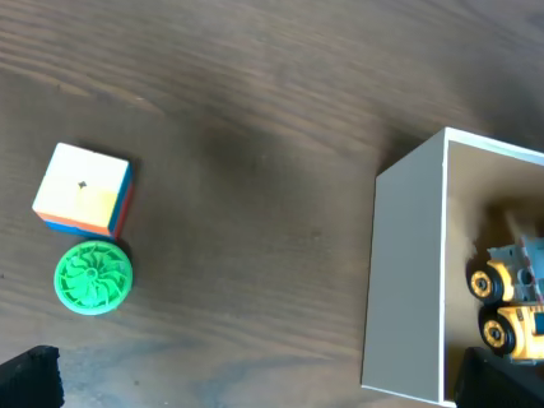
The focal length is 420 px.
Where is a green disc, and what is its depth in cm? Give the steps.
Pixel: (92, 278)
Edge pixels: (54, 277), (131, 277)
Apparent span = 131 - 54 = 77 px
True span ≈ 5.2 cm
Distance from the camera = focal length * true span / apparent span = 420 * 5.2 / 77 = 28.4 cm
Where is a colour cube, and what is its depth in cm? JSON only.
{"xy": [84, 190], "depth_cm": 27.5}
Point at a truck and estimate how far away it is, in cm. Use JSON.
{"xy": [531, 305], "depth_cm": 32.8}
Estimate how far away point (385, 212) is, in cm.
35.2
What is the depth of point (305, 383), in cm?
32.4
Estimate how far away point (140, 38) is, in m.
0.372
